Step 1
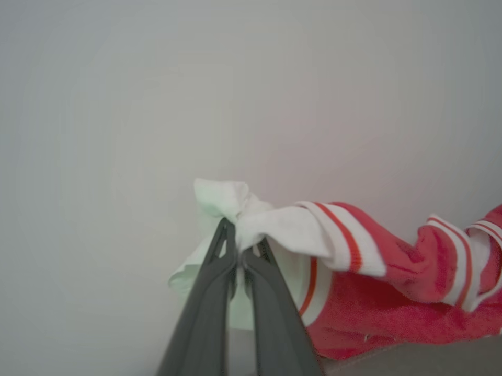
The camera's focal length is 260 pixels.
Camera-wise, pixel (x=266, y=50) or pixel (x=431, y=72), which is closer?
pixel (x=266, y=50)

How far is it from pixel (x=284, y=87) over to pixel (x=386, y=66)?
9.1 cm

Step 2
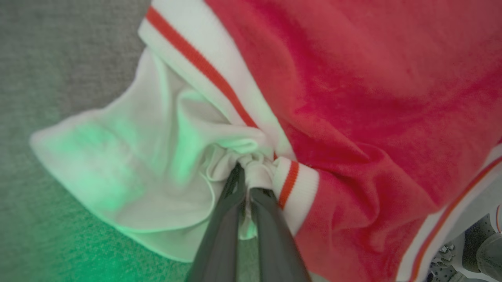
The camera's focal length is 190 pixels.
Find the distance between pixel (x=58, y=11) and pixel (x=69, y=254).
9.6 cm

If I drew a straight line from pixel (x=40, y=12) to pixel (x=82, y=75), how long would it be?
2.4 cm

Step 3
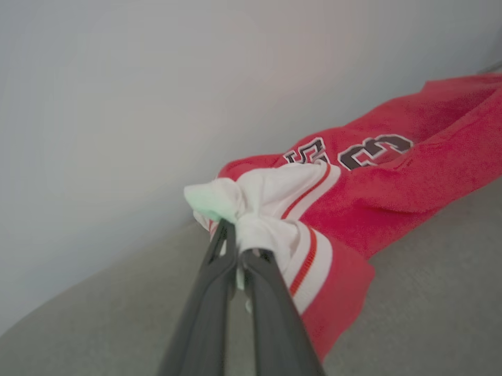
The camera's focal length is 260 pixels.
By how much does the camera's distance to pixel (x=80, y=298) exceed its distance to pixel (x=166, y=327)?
5.0 cm

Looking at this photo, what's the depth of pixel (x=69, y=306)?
28.9 cm

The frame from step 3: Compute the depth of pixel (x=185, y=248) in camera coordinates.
31.1 cm

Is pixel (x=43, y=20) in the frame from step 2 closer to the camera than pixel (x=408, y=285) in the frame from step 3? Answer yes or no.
yes

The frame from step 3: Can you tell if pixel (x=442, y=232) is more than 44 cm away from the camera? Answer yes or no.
no

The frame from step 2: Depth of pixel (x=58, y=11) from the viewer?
6.3 cm

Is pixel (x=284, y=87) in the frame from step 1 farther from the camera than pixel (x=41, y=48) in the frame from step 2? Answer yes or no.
yes

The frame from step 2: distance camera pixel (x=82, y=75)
7.1 cm

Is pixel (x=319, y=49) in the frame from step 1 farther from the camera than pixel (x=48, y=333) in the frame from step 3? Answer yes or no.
no

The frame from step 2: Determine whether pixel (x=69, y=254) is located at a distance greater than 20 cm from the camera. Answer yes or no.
no

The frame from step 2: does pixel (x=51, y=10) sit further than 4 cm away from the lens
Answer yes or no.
yes

